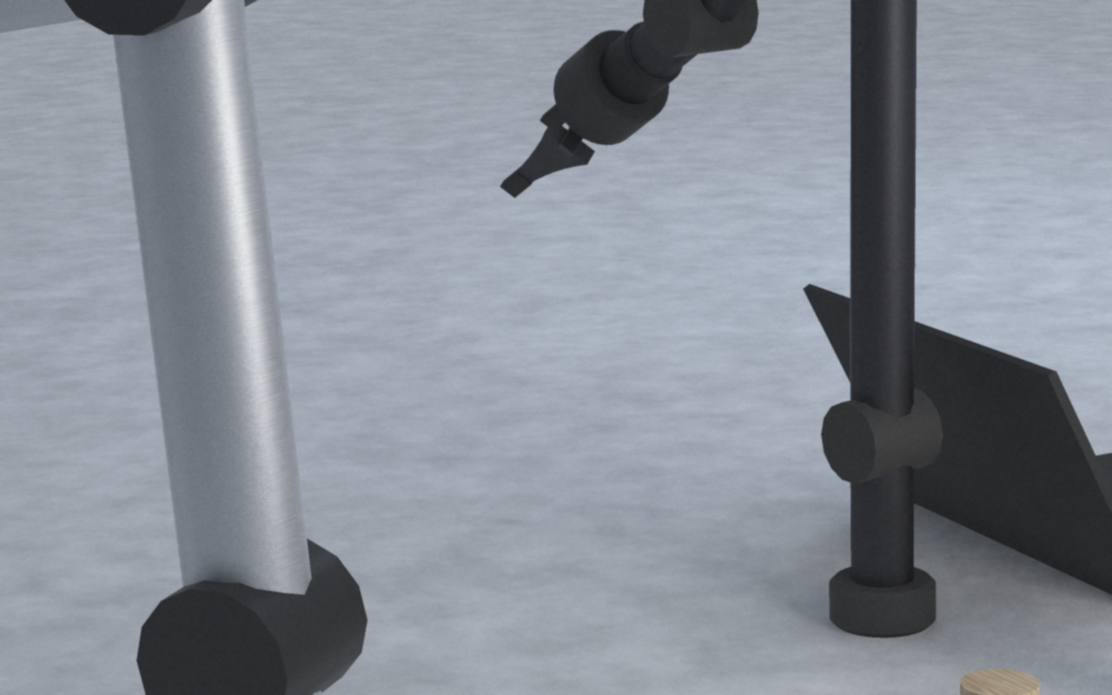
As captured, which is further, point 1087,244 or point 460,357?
point 1087,244

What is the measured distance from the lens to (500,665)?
6.635 feet

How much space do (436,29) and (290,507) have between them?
13.814ft

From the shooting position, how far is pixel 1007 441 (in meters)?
2.128

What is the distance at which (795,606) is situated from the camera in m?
2.128

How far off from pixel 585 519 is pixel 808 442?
1.010ft

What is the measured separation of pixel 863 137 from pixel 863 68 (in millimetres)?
50

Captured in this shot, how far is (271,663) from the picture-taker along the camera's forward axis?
5.378ft

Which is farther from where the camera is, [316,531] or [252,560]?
[316,531]

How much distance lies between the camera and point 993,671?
185.8 centimetres

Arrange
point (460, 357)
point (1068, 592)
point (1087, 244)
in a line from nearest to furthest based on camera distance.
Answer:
point (1068, 592) < point (460, 357) < point (1087, 244)

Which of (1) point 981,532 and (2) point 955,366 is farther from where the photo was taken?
(1) point 981,532

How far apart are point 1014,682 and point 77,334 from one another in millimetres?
1557

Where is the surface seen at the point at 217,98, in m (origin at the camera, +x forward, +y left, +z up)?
(1.603, 0.197, 0.145)

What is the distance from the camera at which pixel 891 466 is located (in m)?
2.030

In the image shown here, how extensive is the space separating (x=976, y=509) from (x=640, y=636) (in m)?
0.355

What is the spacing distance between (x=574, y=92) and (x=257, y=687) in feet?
2.420

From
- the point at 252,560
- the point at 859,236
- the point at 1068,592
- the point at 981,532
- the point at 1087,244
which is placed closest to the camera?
the point at 252,560

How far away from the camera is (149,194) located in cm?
161.7

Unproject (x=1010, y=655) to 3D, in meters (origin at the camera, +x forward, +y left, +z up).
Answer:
(2.008, -0.332, -0.225)

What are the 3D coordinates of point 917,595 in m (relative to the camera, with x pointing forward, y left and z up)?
(2.048, -0.269, -0.185)

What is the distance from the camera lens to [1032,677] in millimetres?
1846

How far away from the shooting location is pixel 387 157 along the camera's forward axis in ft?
13.883
